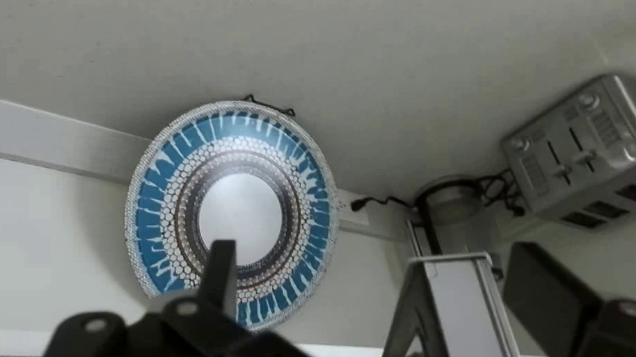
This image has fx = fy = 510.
**Depth estimate for the surface at (155, 270), please. Give it in millimetres. Return JSON.**
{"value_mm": 847}

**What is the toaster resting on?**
A pale counter

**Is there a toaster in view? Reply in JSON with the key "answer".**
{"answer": "yes"}

**What distance is the point at (464, 320) from the camera at (millimetres)? Return JSON.**
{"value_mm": 260}

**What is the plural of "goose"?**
Geese

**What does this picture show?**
A robot gripper's view of a pale surface with a decorated blue and white round plate, a silver toaster and a dark-framed object with a pale panel.

